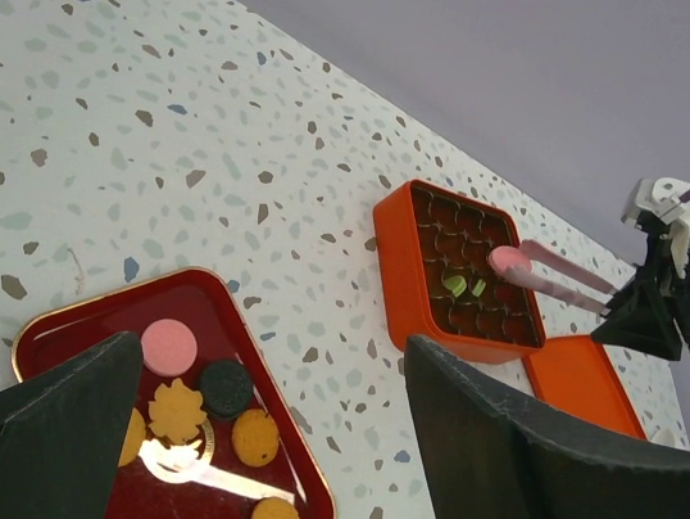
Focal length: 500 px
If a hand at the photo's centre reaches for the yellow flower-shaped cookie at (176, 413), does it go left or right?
left
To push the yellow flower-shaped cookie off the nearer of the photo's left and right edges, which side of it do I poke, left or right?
right
